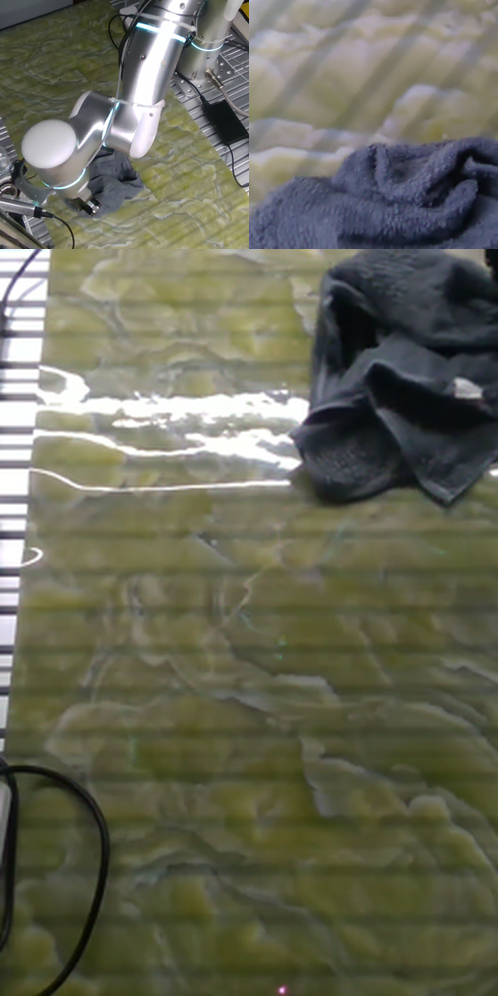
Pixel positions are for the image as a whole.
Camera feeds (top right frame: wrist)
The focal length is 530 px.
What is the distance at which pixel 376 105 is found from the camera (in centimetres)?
35.4

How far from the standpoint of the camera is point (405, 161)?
323mm

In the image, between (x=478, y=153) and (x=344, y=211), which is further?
(x=478, y=153)

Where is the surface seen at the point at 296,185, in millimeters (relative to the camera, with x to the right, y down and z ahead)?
(-41, 33, 288)

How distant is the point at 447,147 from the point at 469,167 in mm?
17

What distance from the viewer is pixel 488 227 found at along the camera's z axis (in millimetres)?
275

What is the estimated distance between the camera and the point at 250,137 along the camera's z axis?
367 mm

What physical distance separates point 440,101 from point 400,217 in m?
0.111

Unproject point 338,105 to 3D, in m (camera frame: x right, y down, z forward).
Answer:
(-0.023, -0.012, 0.358)

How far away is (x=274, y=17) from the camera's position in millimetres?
366

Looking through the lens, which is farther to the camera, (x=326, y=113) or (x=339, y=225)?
(x=326, y=113)

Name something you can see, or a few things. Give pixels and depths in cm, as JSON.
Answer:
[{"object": "cloth", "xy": [411, 226], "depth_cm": 26.3}]

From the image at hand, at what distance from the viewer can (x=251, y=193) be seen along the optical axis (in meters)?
0.366

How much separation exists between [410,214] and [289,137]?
5.11 inches

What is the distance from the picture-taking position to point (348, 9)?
35.9cm

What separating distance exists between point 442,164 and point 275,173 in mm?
135

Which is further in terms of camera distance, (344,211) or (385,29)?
(385,29)

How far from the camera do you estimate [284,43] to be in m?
0.365
